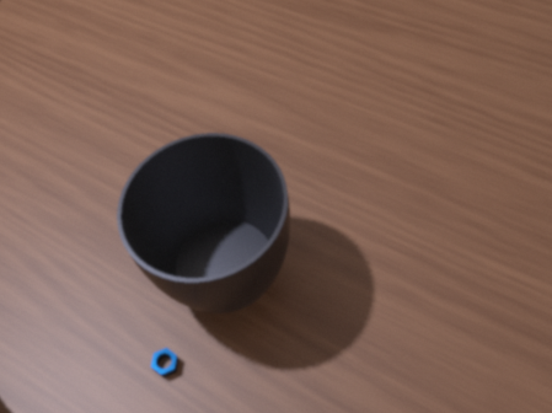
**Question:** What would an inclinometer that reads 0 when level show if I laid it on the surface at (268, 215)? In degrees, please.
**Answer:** 73°

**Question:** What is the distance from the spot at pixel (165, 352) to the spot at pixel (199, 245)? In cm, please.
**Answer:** 5 centimetres

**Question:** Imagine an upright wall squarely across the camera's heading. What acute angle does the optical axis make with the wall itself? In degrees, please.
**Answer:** 32°

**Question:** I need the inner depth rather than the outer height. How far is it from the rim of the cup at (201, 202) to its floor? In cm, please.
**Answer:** 5 centimetres

